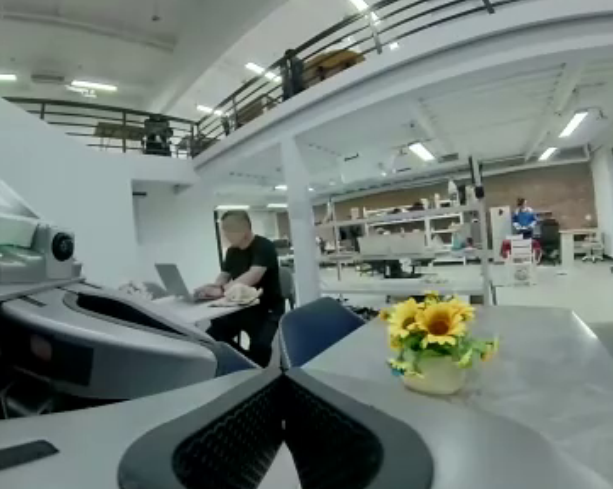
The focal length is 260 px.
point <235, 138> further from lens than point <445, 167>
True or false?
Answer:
True.
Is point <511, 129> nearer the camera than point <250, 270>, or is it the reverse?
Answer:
Point <250, 270>.
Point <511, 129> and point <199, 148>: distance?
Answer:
5.8 meters.
